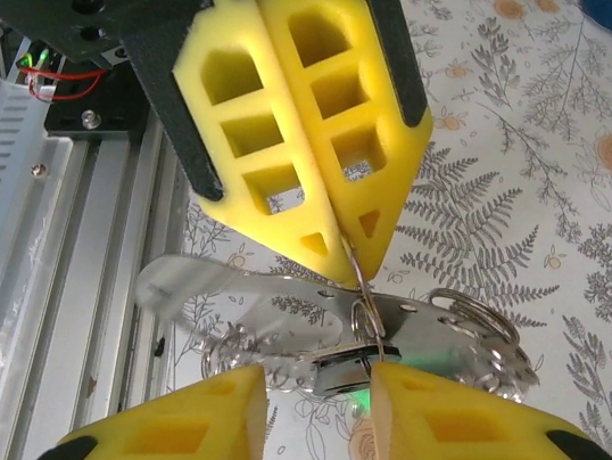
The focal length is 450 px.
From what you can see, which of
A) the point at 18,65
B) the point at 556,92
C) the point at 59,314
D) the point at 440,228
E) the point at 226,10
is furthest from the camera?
the point at 556,92

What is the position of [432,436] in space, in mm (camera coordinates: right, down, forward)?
(18, 29, 63)

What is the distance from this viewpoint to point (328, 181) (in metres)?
0.092

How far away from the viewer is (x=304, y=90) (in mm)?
86

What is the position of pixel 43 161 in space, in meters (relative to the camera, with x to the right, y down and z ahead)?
(-0.186, -0.049, 0.314)

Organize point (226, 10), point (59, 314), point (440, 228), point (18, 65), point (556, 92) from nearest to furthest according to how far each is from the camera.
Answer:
point (226, 10) → point (59, 314) → point (440, 228) → point (18, 65) → point (556, 92)

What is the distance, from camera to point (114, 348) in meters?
0.258

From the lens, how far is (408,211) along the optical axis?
0.985 feet

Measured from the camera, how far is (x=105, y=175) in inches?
12.24

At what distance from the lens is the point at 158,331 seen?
265 millimetres

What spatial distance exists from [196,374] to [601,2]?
0.446m

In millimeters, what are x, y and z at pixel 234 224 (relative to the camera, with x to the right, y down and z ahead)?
(-15, -1, 93)

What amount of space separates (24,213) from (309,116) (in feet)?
0.914

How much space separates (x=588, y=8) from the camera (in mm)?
392

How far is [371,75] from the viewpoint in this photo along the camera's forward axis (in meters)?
0.087

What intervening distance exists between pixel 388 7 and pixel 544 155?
28.9cm

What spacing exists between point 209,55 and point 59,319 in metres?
0.236

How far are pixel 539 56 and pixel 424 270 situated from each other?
0.236 metres

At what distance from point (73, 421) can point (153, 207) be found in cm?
13.4

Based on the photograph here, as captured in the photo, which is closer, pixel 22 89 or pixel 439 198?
pixel 439 198

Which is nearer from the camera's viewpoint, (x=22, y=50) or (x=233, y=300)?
(x=233, y=300)

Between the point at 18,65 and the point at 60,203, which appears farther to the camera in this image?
the point at 18,65

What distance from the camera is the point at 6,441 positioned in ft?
0.767
